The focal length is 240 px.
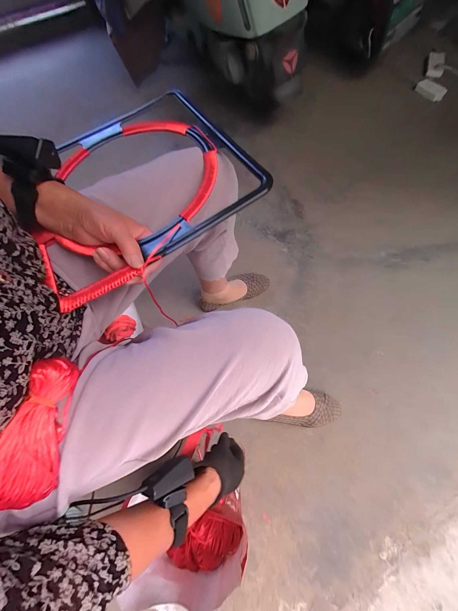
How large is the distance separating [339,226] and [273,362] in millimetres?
951

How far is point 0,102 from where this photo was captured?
154.6cm

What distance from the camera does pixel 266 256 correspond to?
3.011ft

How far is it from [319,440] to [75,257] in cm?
71.7

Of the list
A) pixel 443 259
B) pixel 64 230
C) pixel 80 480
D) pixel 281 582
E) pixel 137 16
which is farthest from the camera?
pixel 137 16

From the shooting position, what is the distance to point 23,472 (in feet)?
0.68

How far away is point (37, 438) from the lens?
8.45 inches

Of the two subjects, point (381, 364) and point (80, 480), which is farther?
point (381, 364)

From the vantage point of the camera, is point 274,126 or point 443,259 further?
point 274,126

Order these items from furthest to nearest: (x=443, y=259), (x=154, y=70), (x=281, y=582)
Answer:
(x=154, y=70) > (x=443, y=259) > (x=281, y=582)

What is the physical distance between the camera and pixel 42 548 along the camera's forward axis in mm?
229

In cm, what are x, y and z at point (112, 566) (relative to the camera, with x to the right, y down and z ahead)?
(-12.2, 27.3, 24.9)

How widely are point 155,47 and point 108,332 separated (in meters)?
1.43

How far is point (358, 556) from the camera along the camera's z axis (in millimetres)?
567

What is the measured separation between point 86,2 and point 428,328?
8.164 ft

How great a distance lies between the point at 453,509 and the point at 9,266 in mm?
1011

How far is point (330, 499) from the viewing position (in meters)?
0.61

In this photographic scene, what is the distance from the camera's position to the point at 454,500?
0.60m

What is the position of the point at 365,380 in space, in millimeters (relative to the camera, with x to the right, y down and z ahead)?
(414, 226, 725)

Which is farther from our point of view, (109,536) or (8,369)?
(109,536)

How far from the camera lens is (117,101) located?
5.184 ft

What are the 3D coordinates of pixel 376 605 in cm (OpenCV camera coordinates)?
(33.2, 67.9, 54.0)

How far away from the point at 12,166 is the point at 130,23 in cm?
130.9
